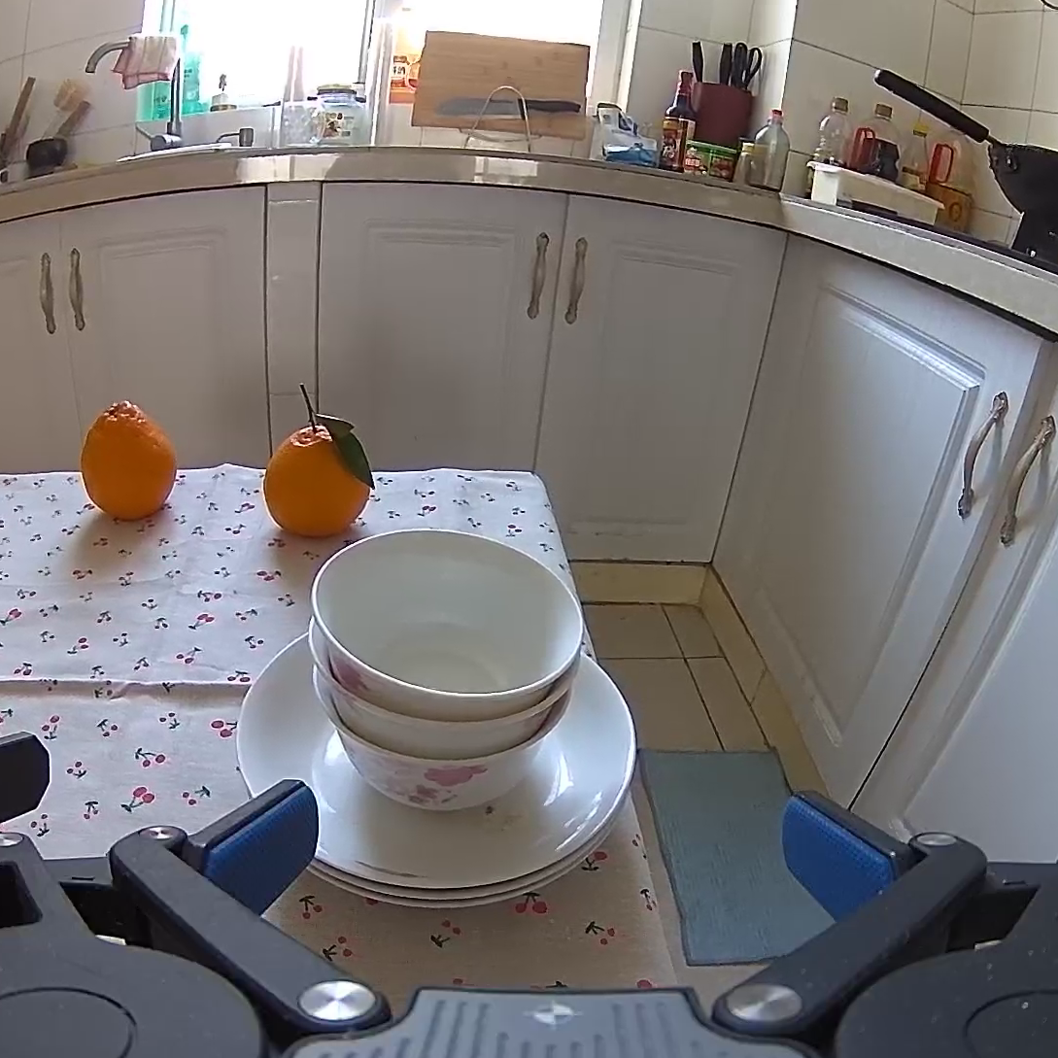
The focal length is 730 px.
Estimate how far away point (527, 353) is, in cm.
114.8
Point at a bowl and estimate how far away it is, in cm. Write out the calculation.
Location: (439, 627)
Edges: (317, 625), (582, 625)
Size in pixels = 582 - 317 = 265 px
Physical size ≈ 10.9 cm
Depth = focal length · physical size / size in pixels = 730 · 10.9 / 265 = 30.0 cm
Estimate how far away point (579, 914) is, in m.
0.304
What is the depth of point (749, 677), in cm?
127.6
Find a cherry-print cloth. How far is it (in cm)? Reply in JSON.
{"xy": [51, 618], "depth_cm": 41.1}
